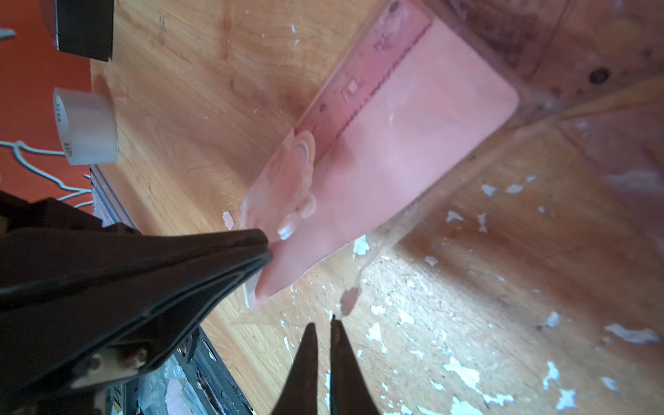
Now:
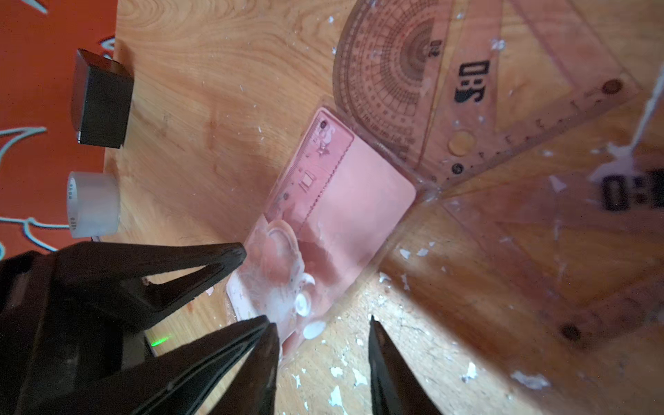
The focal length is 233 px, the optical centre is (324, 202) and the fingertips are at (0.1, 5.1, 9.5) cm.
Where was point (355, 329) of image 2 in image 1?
[407, 270]
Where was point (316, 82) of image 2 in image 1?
out of view
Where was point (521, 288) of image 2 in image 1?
[655, 235]
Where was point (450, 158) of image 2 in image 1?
[591, 61]
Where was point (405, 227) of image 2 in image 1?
[494, 156]
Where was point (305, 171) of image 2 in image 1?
[353, 75]
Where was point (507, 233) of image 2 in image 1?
[658, 166]
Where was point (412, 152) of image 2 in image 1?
[529, 53]
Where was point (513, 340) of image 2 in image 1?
[621, 293]
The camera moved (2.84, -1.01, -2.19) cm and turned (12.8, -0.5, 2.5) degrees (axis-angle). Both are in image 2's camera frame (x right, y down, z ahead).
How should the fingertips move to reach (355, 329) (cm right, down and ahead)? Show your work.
Match in image 1: (407, 270)
Lens distortion: small
With the camera's turn undone = (407, 270) rotated by (-12.8, 0.5, -2.5) degrees = (422, 328)
Disparity in x = 422 − 355 = 67 px
Pixels from centre = 422 − 324 = 98 px
Depth = (focal length × move right − pixels from centre × move ahead) / disparity = (233 × 2.84 − 98 × (-2.19)) / 67 = (661.72 − (-214.62)) / 67 = 876.34 / 67 = 13.1 cm
Right of the camera ≈ 1.8 cm
Down from the camera ≈ 6.7 cm
From the fingertips = (right, down, depth) − fingertips = (1.8, 6.7, 13.1) − (0.1, 5.1, 9.5) = (1.7, 1.6, 3.6) cm
If I closed now, would that point be between the fingertips? no
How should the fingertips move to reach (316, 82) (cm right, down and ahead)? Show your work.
Match in image 1: out of view, so can't triangulate
Estimated depth ≈ 14.3 cm
Right of the camera ≈ -0.5 cm
Down from the camera ≈ -6.9 cm
From the fingertips = (right, down, depth) − fingertips = (-0.5, -6.9, 14.3) − (0.1, 5.1, 9.5) = (-0.6, -12.0, 4.8) cm
If I closed now, would that point be between the fingertips? no
